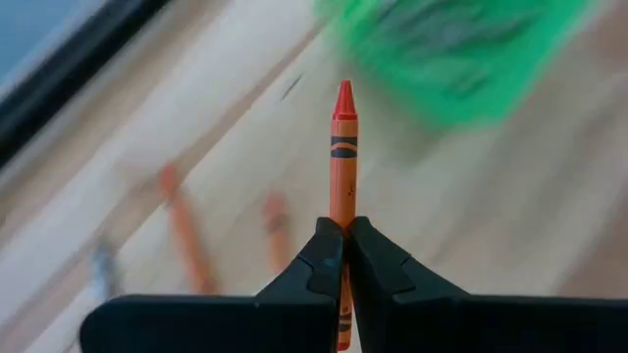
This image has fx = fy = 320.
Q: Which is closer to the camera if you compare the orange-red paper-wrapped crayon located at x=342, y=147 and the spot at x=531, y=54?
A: the orange-red paper-wrapped crayon located at x=342, y=147
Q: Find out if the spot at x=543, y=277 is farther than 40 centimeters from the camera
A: Nope
